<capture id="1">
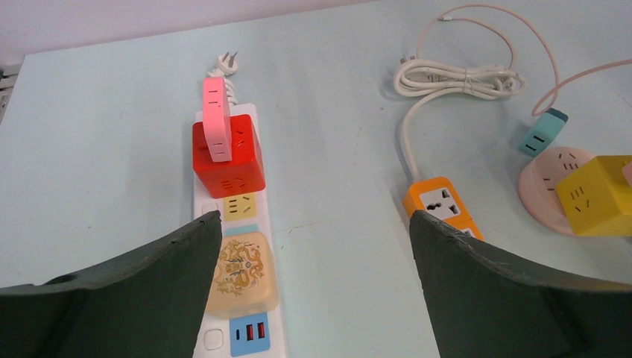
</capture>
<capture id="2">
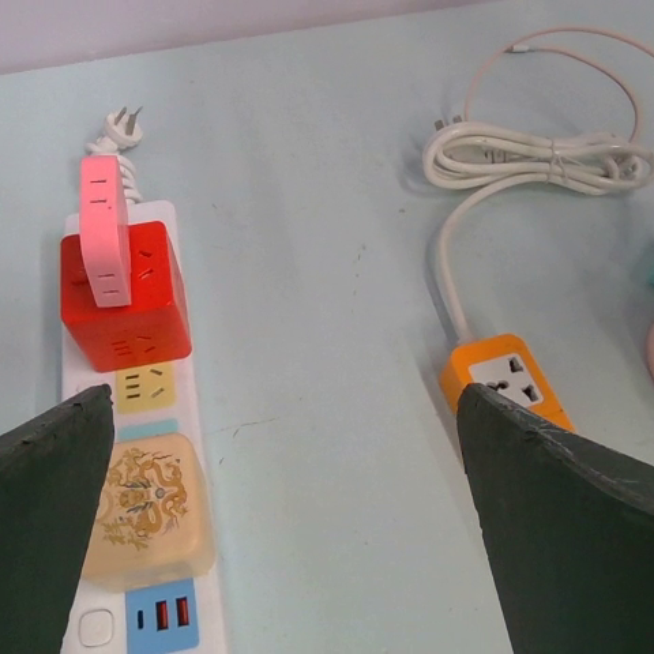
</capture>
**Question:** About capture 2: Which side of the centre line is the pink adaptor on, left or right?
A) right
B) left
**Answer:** B

